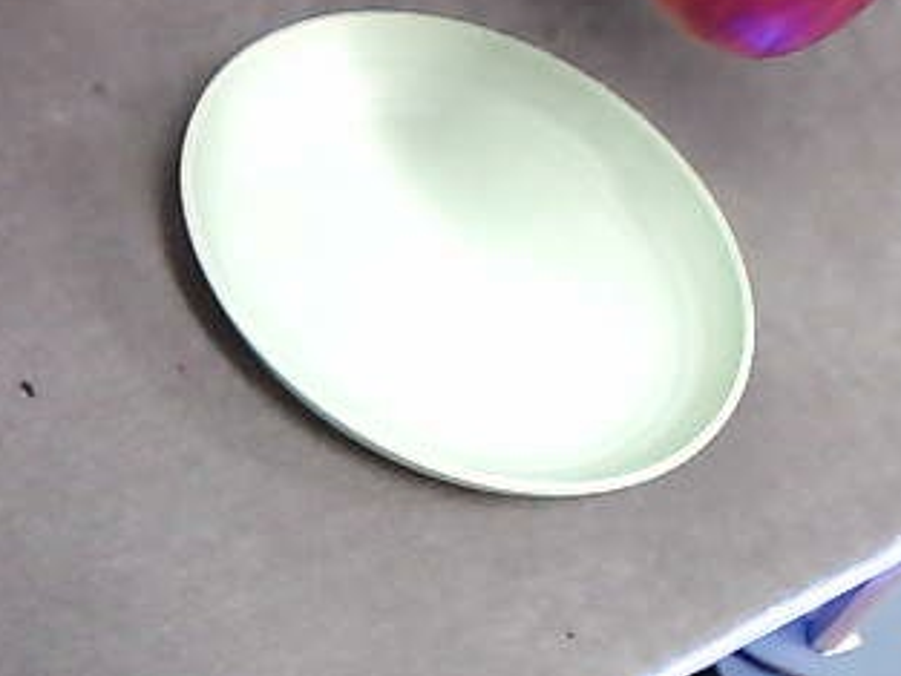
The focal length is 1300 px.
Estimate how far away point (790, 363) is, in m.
0.506
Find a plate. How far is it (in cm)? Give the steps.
Position in the image: (447, 237)
Opposite edges: (195, 118), (740, 391)
Size in the image = √((740 - 195)² + (391 - 118)²) = 610 px
Physical size ≈ 19.9 cm
Distance = focal length · physical size / size in the image = 1300 · 19.9 / 610 = 42.4 cm
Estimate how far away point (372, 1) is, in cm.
50.8
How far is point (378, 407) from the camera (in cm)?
40.8
